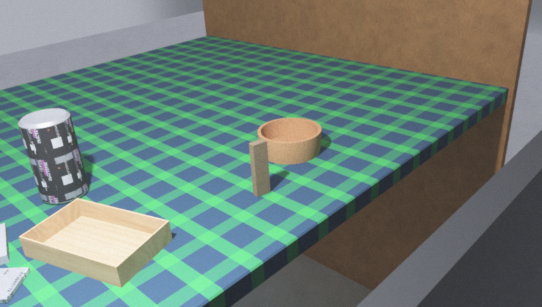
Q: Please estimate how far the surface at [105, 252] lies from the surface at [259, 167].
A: 22 cm.
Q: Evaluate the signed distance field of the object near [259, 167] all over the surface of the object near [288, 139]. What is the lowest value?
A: 8 cm.
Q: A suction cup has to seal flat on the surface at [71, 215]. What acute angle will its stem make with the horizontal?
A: 0°.
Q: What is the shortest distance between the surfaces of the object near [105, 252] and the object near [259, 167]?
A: 13 cm.
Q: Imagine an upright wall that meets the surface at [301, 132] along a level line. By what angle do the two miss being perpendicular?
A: 84°.
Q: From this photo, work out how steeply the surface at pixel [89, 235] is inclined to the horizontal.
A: 0°.
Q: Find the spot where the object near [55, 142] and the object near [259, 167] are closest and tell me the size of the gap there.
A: 24 cm.
